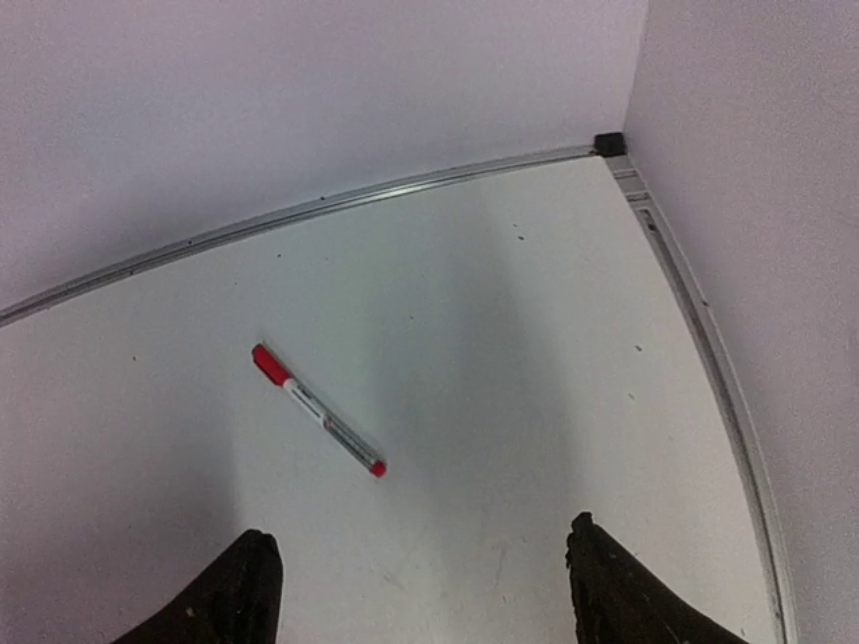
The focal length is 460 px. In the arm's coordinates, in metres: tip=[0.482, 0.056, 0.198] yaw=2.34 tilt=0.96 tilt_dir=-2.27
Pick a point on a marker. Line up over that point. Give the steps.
Marker: at (270, 365)
Going straight down, the gripper lands at: (471, 547)
Error right in the picture ≈ -0.148 m
Error up in the picture ≈ 0.132 m
Picture right, in the arm's axes = (cos(yaw), sin(yaw)) = (cos(2.34), sin(2.34)) = (-0.696, 0.718)
Picture up, in the arm's axes = (-sin(yaw), cos(yaw)) = (-0.718, -0.696)
Move = error right · picture right + error up · picture up = -0.148 · (-0.696, 0.718) + 0.132 · (-0.718, -0.696) = (0.008, -0.198) m
New position = tip + move = (0.482, 0.056) + (0.008, -0.198) = (0.490, -0.142) m
Distance to move = √(0.008² + (-0.198)²) = 0.198 m
Lined up already (within 0.02 m)? 0.198 ≥ 0.02, so no
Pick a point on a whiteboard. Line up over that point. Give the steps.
Whiteboard: at (490, 325)
Going straight down, the gripper lands at: (471, 547)
Error right in the picture ≈ 0.021 m
Error up in the picture ≈ 0.158 m
Picture right, in the arm's axes = (cos(yaw), sin(yaw)) = (cos(2.34), sin(2.34)) = (-0.696, 0.718)
Picture up, in the arm's axes = (-sin(yaw), cos(yaw)) = (-0.718, -0.696)
Move = error right · picture right + error up · picture up = 0.021 · (-0.696, 0.718) + 0.158 · (-0.718, -0.696) = (-0.128, -0.095) m
New position = tip + move = (0.482, 0.056) + (-0.128, -0.095) = (0.354, -0.039) m
Distance to move = √((-0.128)² + (-0.095)²) = 0.159 m
Lined up already (within 0.02 m)? 0.159 ≥ 0.02, so no
